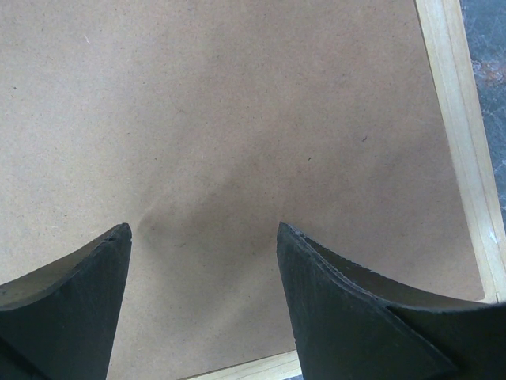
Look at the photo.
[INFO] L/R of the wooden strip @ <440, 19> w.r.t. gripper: right
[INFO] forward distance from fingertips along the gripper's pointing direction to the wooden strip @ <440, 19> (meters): 0.061
